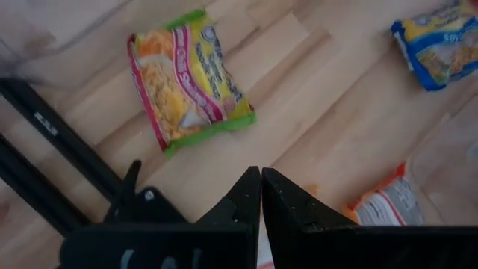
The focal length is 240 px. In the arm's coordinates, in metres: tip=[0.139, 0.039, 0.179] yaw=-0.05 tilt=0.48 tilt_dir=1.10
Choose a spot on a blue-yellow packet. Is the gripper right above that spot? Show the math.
Blue-yellow packet: at (435, 36)
Going straight down, the gripper lands at: (216, 166)
Gap right in the image ≈ 0.296 m
Gap up in the image ≈ 0.175 m
Image right, in the arm's axes = (cos(yaw), sin(yaw)) = (cos(-0.05), sin(-0.05)) = (0.999, -0.050)
Image up, in the arm's axes = (-sin(yaw), cos(yaw)) = (0.050, 0.999)
Move = gap right × image right + gap up × image up = 0.296 × (0.999, -0.050) + 0.175 × (0.050, 0.999) = (0.304, 0.160) m
Target = tip + move = (0.139, 0.039) + (0.304, 0.160) = (0.443, 0.199) m
Distance to move = √(0.304² + 0.160²) = 0.344 m
Lined up (within 0.02 m)? 0.344 ≥ 0.02, so no
